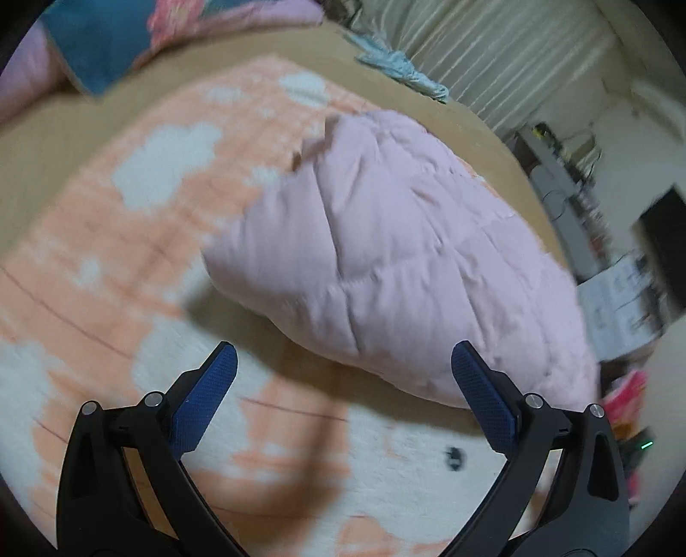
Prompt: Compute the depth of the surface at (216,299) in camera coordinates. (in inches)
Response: 6.5 in.

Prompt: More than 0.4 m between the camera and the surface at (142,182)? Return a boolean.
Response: False

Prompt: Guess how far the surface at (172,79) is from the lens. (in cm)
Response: 25.5 cm.

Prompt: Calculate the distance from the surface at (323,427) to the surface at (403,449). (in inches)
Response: 2.7 in.

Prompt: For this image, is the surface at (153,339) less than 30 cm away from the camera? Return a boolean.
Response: True

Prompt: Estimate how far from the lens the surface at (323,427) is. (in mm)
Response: 152 mm.

